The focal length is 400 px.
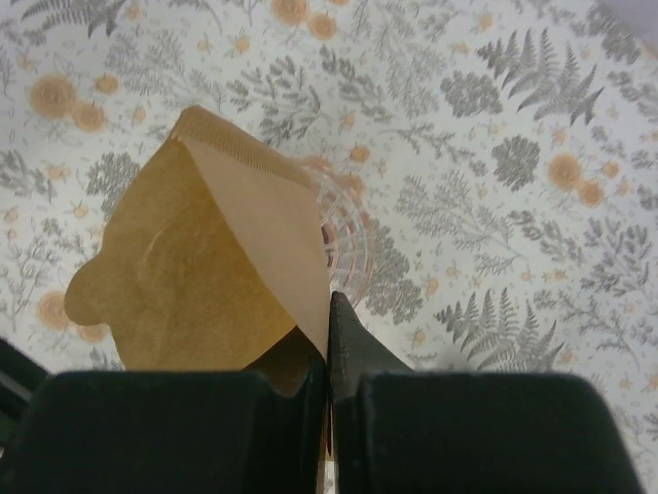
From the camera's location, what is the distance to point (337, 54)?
17.18 inches

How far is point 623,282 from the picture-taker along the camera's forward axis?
46.8 cm

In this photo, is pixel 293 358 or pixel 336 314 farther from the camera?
pixel 336 314

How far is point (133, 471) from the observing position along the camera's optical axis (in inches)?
1.13

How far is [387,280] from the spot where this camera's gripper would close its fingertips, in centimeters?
30.2

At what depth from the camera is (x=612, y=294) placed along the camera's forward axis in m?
0.467

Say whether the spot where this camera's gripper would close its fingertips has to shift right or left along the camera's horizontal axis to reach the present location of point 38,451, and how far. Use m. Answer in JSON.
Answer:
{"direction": "left", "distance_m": 0.020}

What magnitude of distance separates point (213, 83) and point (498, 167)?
0.326 meters

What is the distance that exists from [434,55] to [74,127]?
0.393 meters

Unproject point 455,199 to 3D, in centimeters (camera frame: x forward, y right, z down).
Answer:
(45.0, 13.7, -5.8)

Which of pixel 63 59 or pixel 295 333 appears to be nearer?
pixel 295 333

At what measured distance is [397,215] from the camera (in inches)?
17.50

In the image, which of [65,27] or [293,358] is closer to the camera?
[293,358]

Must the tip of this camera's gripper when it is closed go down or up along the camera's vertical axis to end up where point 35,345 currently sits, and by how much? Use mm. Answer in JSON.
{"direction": "down", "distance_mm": 78}

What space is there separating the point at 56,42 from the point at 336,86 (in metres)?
0.294

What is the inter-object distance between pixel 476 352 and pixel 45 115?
527mm

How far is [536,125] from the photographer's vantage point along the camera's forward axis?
457 mm

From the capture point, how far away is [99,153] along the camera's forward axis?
16.41 inches

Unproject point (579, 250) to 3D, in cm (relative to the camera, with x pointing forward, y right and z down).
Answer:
(46.3, 28.6, -0.1)

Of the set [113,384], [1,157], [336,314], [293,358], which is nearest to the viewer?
[113,384]

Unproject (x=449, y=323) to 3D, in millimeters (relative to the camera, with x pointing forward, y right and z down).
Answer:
(451, 131, 81)

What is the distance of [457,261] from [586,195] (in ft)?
0.571

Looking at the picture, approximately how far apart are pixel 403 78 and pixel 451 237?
183mm

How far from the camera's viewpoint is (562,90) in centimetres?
45.9

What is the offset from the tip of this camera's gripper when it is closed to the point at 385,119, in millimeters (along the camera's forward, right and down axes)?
(293, 59, -164)

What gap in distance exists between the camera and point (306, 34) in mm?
433

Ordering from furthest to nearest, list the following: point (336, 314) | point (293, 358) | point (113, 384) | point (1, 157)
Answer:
1. point (1, 157)
2. point (336, 314)
3. point (293, 358)
4. point (113, 384)
